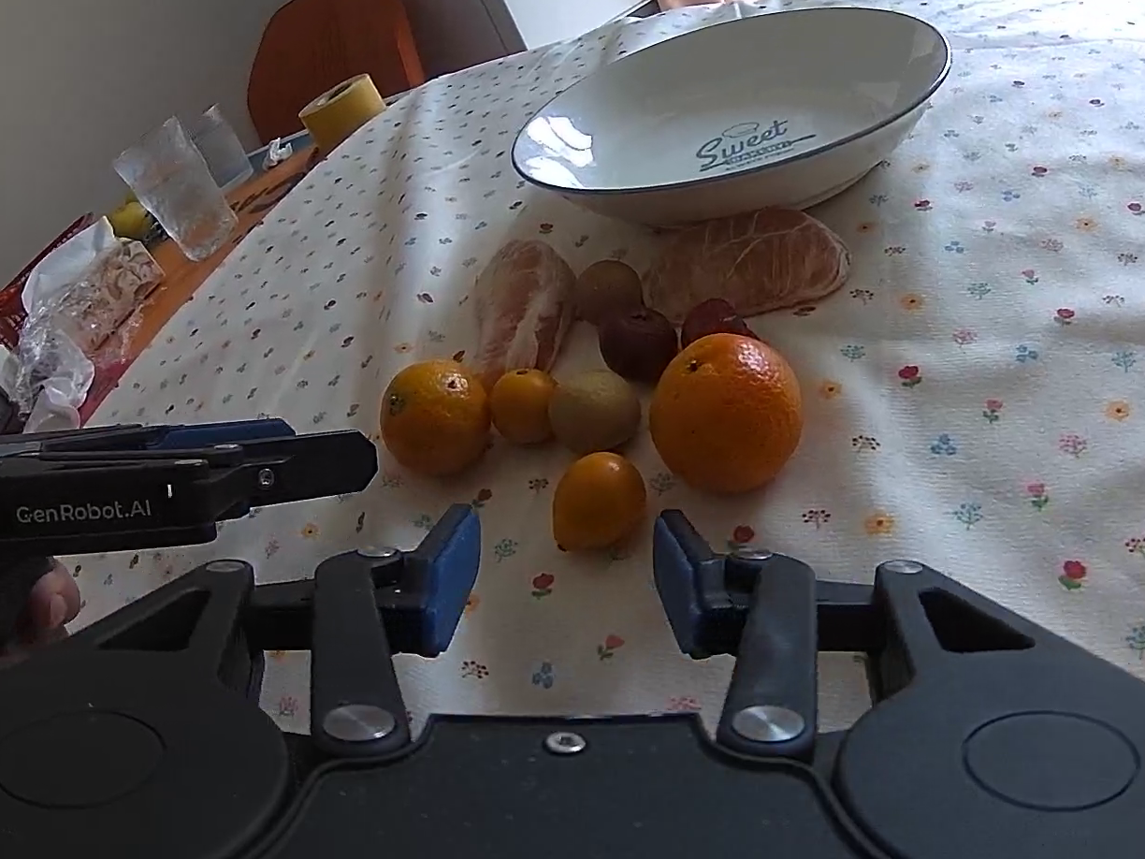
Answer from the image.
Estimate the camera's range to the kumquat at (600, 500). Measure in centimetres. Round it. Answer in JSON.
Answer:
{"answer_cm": 18}
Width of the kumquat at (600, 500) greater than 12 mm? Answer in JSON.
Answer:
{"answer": true}
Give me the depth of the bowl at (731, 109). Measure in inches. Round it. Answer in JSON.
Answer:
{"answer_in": 14}
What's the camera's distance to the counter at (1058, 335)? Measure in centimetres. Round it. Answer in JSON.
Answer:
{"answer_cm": 17}
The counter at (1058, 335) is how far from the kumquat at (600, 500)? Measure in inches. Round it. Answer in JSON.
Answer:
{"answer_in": 6}
